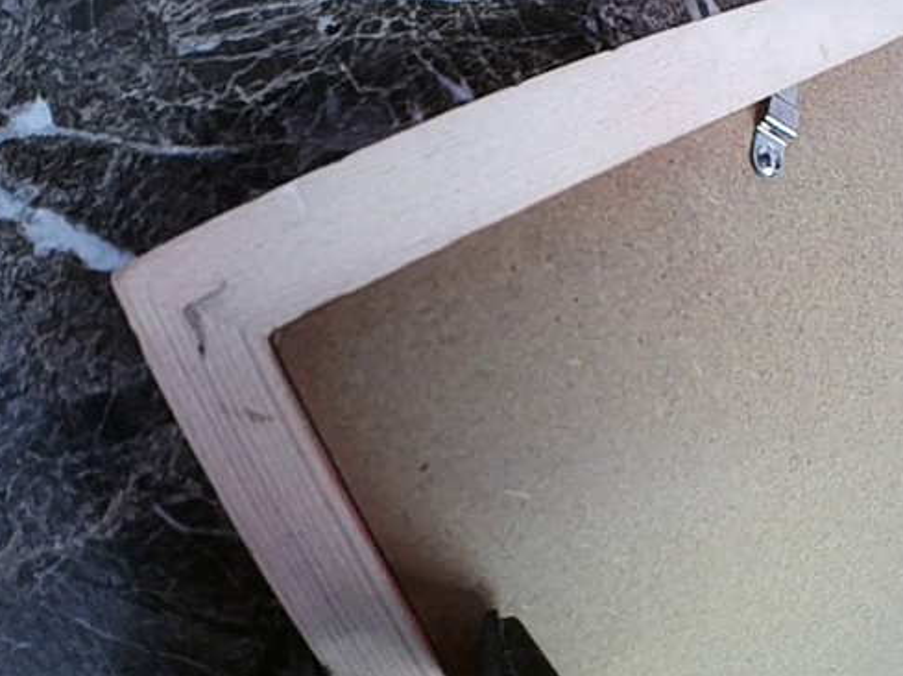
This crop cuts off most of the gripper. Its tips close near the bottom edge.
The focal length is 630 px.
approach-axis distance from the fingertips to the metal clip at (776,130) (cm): 4.4
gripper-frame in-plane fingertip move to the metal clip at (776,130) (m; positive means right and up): [0.071, 0.078]
